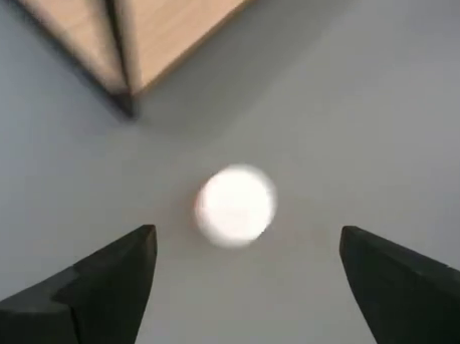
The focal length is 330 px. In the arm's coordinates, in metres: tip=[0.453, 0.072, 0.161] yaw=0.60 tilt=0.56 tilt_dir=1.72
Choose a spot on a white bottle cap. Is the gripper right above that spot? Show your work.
White bottle cap: at (237, 206)
Spot straight below the gripper: (186, 235)
Error right in the picture ≈ 0.020 m
Error up in the picture ≈ 0.018 m
Picture right, in the arm's axes = (cos(yaw), sin(yaw)) = (cos(0.60), sin(0.60)) = (0.825, 0.565)
Picture up, in the arm's axes = (-sin(yaw), cos(yaw)) = (-0.565, 0.825)
Move = error right * picture right + error up * picture up = 0.020 * (0.825, 0.565) + 0.018 * (-0.565, 0.825) = (0.006, 0.026) m
Goal = tip + move = (0.453, 0.072) + (0.006, 0.026) = (0.459, 0.098) m
Distance to move = sqrt(0.006^2 + 0.026^2) = 0.027 m
Lined up (within 0.02 m)? 0.027 >= 0.02, so no
